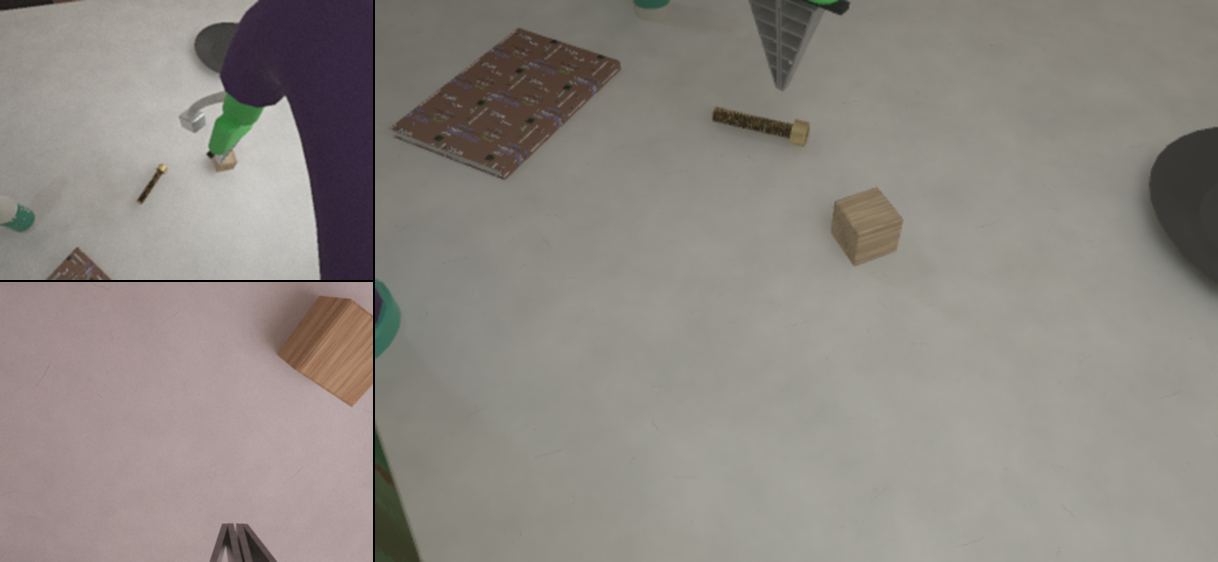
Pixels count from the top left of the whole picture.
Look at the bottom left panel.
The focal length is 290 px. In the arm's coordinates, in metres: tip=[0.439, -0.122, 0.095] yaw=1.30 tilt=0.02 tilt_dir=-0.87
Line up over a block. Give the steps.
Block: pixel (334, 348)
Where the gripper would land: (206, 374)
Offset right in the picture ~ 0.066 m
Offset up in the picture ~ 0.029 m
Picture right, in the arm's axes = (cos(yaw), sin(yaw)) = (cos(1.30), sin(1.30)) = (0.267, 0.964)
Picture up, in the arm's axes = (-sin(yaw), cos(yaw)) = (-0.964, 0.267)
Move = offset right * picture right + offset up * picture up = 0.066 * (0.267, 0.964) + 0.029 * (-0.964, 0.267) = (-0.010, 0.071) m
Goal = tip + move = (0.439, -0.122) + (-0.010, 0.071) = (0.429, -0.051) m
Distance to move = sqrt((-0.010)**2 + 0.071**2) = 0.072 m
Already lined up (within 0.02 m)? 0.072 >= 0.02, so no
